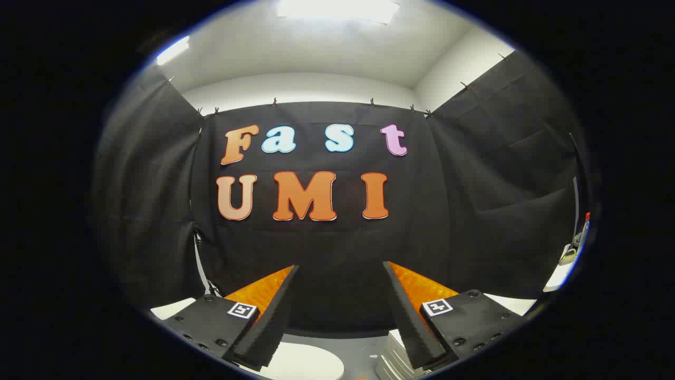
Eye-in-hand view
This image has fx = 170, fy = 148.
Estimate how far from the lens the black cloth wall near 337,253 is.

103.5 centimeters

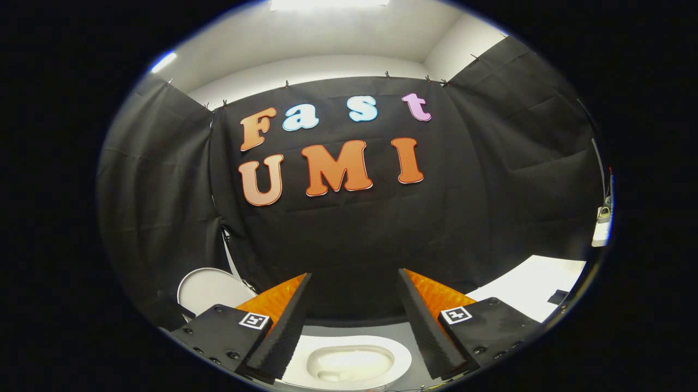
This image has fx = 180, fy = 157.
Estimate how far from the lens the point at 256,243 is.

109.1 centimeters

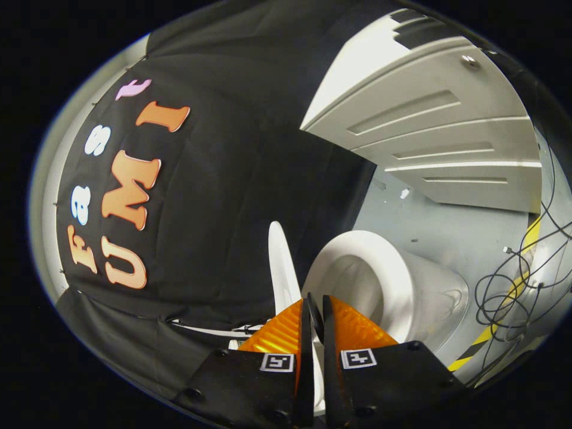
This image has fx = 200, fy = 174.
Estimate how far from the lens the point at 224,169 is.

97.1 centimeters

